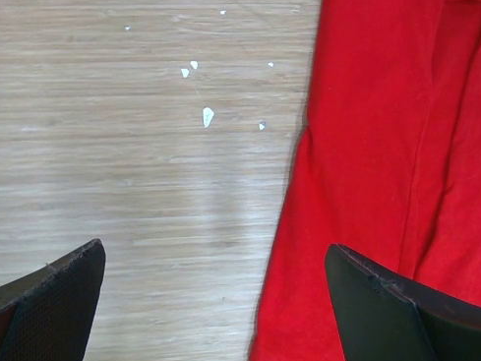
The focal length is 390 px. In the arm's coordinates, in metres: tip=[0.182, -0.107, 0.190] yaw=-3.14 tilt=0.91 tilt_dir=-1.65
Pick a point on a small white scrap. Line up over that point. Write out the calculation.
Small white scrap: pixel (208, 113)
Where the gripper would land: (200, 231)
Offset right in the picture ≈ 0.007 m
Offset up in the picture ≈ 0.100 m
Picture right, in the arm's axes = (cos(yaw), sin(yaw)) = (cos(-3.14), sin(-3.14)) = (-1.000, -0.002)
Picture up, in the arm's axes = (-sin(yaw), cos(yaw)) = (0.002, -1.000)
Move = offset right · picture right + offset up · picture up = 0.007 · (-1.000, -0.002) + 0.100 · (0.002, -1.000) = (-0.007, -0.100) m
Target = tip + move = (0.182, -0.107) + (-0.007, -0.100) = (0.175, -0.207) m
Distance to move = √((-0.007)² + (-0.100)²) = 0.100 m
Lined up to begin with (within 0.02 m)? 0.100 ≥ 0.02, so no
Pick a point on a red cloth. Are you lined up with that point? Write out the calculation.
Red cloth: pixel (417, 173)
Where the gripper would land: (200, 231)
Offset right in the picture ≈ 0.191 m
Offset up in the picture ≈ 0.051 m
Picture right, in the arm's axes = (cos(yaw), sin(yaw)) = (cos(-3.14), sin(-3.14)) = (-1.000, -0.002)
Picture up, in the arm's axes = (-sin(yaw), cos(yaw)) = (0.002, -1.000)
Move = offset right · picture right + offset up · picture up = 0.191 · (-1.000, -0.002) + 0.051 · (0.002, -1.000) = (-0.191, -0.051) m
Target = tip + move = (0.182, -0.107) + (-0.191, -0.051) = (-0.009, -0.158) m
Distance to move = √((-0.191)² + (-0.051)²) = 0.198 m
Lined up (within 0.02 m)? 0.198 ≥ 0.02, so no
